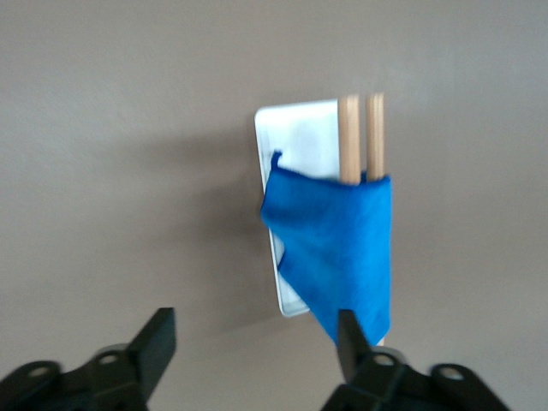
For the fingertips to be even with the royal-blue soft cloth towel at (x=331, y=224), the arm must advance 108mm.
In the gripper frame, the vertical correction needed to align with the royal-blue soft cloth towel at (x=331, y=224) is 40mm up.
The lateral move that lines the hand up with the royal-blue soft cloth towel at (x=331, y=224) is 55mm right.
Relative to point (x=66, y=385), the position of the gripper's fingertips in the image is higher.
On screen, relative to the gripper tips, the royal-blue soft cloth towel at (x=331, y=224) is higher.
